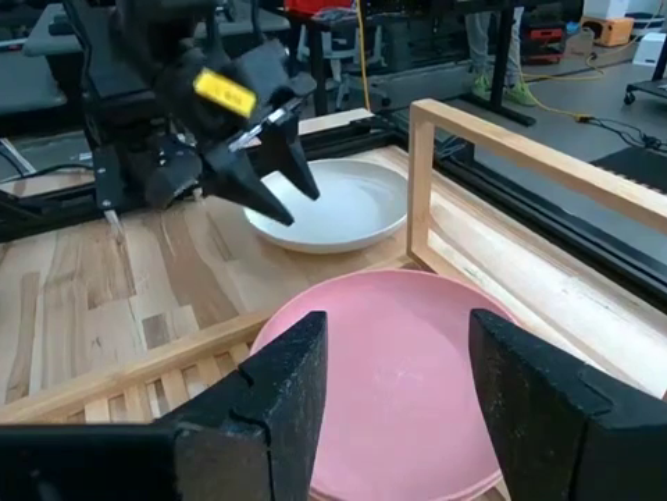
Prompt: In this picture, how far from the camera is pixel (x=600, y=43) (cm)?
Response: It's roughly 427.1 cm from the lens.

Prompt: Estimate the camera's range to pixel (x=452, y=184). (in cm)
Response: Somewhere near 60.0 cm.

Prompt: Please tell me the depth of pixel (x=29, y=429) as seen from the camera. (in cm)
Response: I'd estimate 3.8 cm.

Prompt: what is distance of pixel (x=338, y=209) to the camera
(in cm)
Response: Close to 56.0 cm.

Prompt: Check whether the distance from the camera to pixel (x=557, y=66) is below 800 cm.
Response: yes

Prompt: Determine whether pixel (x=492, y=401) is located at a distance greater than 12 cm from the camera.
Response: no

